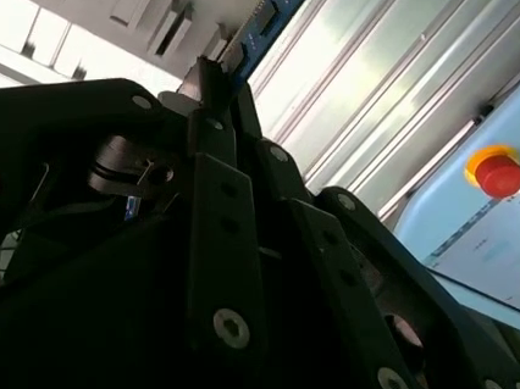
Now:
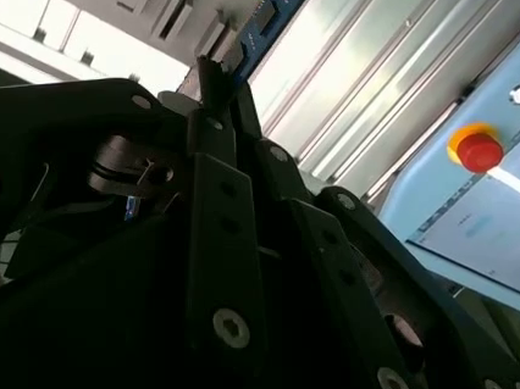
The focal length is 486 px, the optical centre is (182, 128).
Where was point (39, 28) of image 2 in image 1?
[28, 43]
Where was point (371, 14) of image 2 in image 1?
[386, 24]
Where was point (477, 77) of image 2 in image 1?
[497, 95]
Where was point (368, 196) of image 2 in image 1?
[378, 218]
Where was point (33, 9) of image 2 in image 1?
[21, 22]
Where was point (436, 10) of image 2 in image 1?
[454, 23]
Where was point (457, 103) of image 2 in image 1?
[475, 121]
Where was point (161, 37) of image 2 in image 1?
[158, 53]
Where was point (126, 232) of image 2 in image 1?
on the gripper
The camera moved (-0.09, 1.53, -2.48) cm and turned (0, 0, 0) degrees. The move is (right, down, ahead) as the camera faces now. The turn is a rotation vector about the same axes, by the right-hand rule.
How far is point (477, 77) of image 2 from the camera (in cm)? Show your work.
Match in image 1: (497, 95)
Lens distortion: small
With the camera's turn undone = (497, 95) rotated by (0, 0, 0) degrees = (497, 95)
Shift in x = 497 - 477 = 20 px
Pixels from centre = 497 - 182 = 315 px
Depth = (focal length * move right - pixels from centre * move ahead) / shift = (486 * (-0.09) - 315 * (-2.48)) / 20 = (-43.74 - (-781.2)) / 20 = 737.46 / 20 = 36.9 cm
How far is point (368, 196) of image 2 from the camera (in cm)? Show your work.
Match in image 1: (378, 218)
Lens distortion: small
With the camera's turn undone = (378, 218) rotated by (0, 0, 0) degrees = (378, 218)
Shift in y = 218 - 196 = 22 px
Pixels from centre = 218 - 128 = 90 px
Depth = (focal length * move down - pixels from centre * move ahead) / shift = (486 * 1.53 - 90 * (-2.48)) / 22 = (743.58 - (-223.2)) / 22 = 966.78 / 22 = 43.9 cm
